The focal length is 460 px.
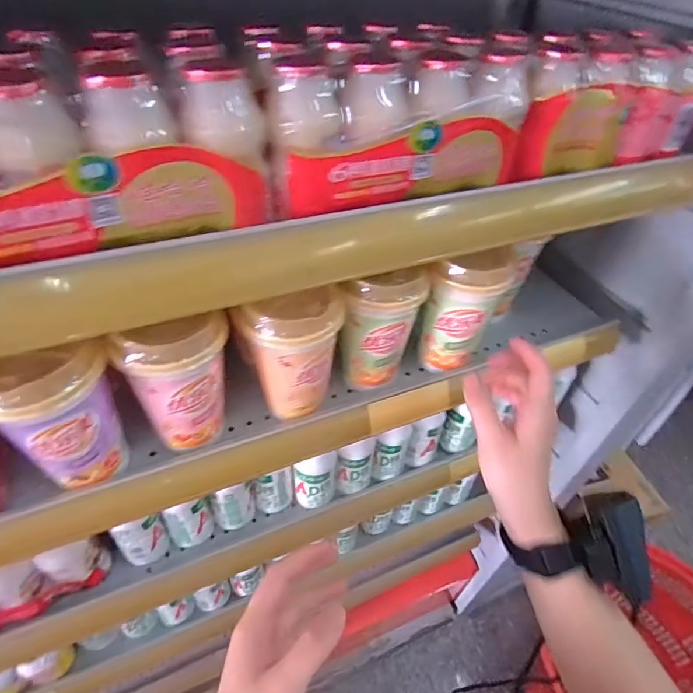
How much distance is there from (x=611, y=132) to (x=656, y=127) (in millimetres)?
52

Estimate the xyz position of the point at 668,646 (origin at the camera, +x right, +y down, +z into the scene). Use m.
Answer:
(0.843, 0.786, 1.195)

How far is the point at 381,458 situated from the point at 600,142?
0.40 m

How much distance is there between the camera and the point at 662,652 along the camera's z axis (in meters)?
1.21

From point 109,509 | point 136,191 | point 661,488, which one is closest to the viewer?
point 136,191

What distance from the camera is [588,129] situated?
1.071ft

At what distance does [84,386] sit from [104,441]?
6.3 centimetres

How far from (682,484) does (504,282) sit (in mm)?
1814

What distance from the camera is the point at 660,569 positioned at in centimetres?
118.2

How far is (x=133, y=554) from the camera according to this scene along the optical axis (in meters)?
0.48

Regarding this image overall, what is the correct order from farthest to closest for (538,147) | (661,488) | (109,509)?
(661,488)
(109,509)
(538,147)

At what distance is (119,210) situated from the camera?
231 millimetres

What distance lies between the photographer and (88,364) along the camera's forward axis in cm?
30.1

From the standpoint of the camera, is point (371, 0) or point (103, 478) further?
point (371, 0)

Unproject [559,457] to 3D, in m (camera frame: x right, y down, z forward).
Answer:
(0.355, 0.185, 0.761)

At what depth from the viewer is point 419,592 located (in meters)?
1.21

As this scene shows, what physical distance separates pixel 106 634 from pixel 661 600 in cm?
132.8

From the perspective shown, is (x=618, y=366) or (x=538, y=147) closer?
(x=538, y=147)

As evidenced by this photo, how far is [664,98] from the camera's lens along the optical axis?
0.34 m

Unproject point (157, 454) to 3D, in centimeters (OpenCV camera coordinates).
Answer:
(-16.4, 9.4, 39.7)

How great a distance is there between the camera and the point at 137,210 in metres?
0.23

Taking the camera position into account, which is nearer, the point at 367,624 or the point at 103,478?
the point at 103,478

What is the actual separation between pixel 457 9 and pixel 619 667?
0.70 metres
